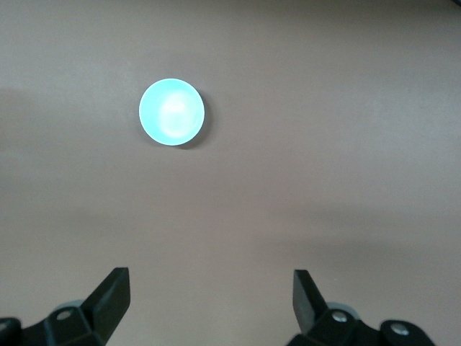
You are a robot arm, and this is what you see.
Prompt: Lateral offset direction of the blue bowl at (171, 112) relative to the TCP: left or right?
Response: left

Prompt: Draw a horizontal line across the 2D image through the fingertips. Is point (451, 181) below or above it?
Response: above

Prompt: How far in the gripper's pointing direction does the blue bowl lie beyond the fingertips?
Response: 0.399 m

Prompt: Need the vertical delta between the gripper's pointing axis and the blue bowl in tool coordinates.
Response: up by 0.134 m

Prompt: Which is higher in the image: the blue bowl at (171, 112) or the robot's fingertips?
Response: the blue bowl at (171, 112)

